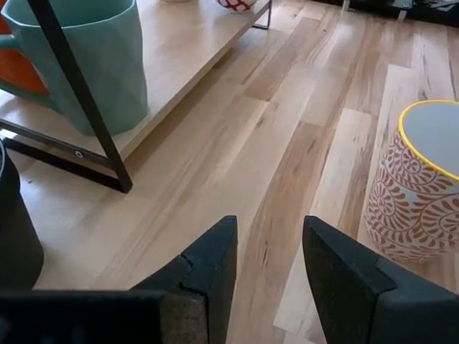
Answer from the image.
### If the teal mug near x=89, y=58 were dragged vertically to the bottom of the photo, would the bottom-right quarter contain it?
No.

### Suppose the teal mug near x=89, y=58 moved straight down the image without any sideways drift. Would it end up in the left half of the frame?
Yes.

